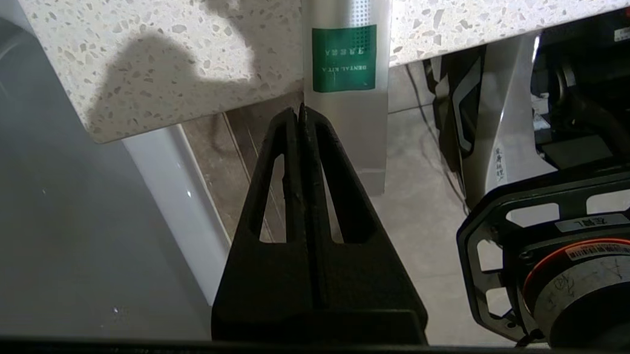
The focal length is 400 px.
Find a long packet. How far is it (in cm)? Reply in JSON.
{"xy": [347, 48], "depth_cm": 16.7}
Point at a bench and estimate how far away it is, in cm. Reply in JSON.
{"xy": [150, 9], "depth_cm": 18.6}
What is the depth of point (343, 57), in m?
0.17
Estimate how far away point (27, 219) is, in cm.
107.5
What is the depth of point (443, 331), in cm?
144.1
